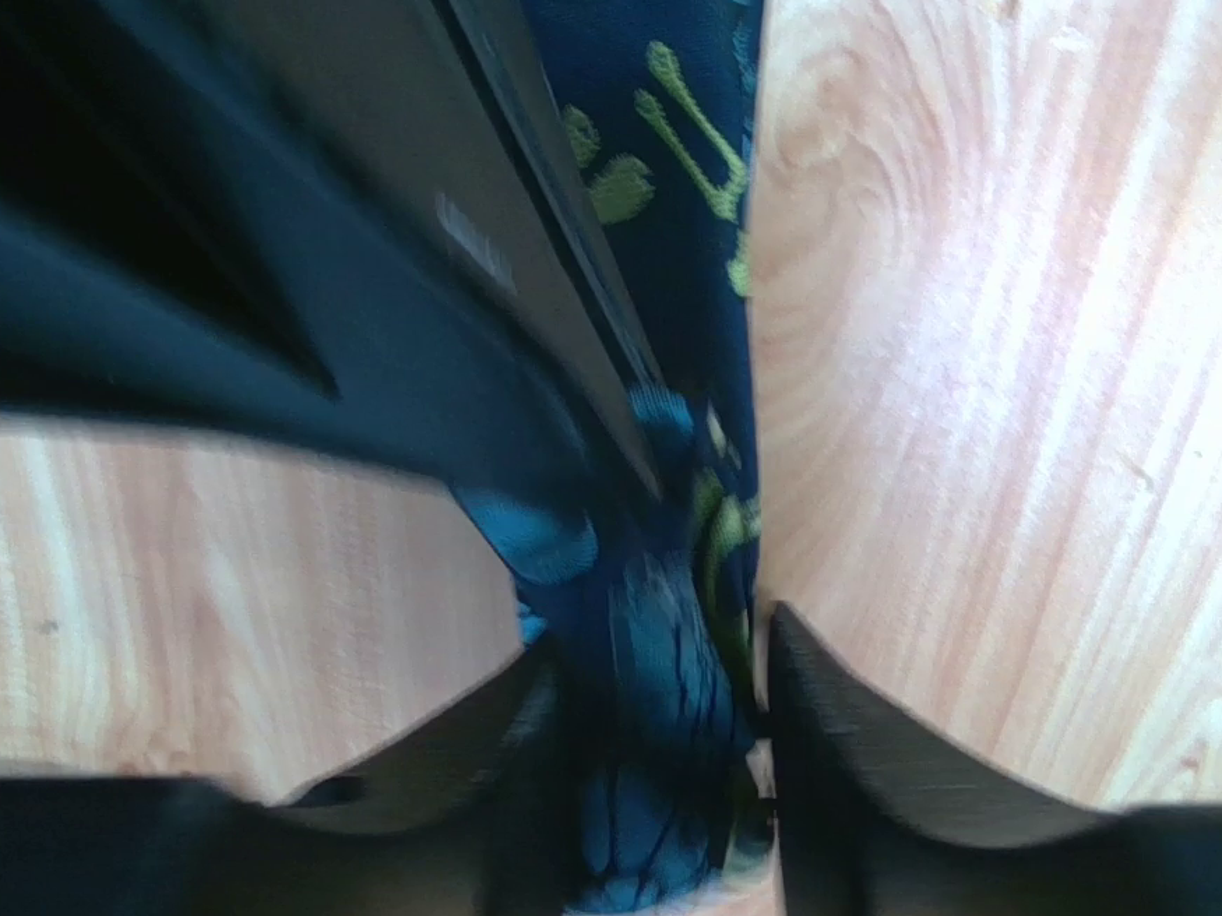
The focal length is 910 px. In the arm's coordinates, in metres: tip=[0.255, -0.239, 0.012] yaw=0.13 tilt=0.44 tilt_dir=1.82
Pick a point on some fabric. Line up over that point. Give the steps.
Fabric: at (631, 581)
Where the gripper would land: (679, 626)
Gap right in the image ≈ -0.005 m
Gap up in the image ≈ 0.024 m
Image right, in the arm's axes = (cos(yaw), sin(yaw)) = (cos(0.13), sin(0.13)) = (0.992, 0.130)
Image up, in the arm's axes = (-sin(yaw), cos(yaw)) = (-0.130, 0.992)
Move = gap right · image right + gap up · image up = -0.005 · (0.992, 0.130) + 0.024 · (-0.130, 0.992) = (-0.008, 0.023) m
New position = tip + move = (0.255, -0.239) + (-0.008, 0.023) = (0.247, -0.216) m
Distance to move = √((-0.008)² + 0.023²) = 0.024 m
Lined up already (within 0.02 m)? 0.024 ≥ 0.02, so no
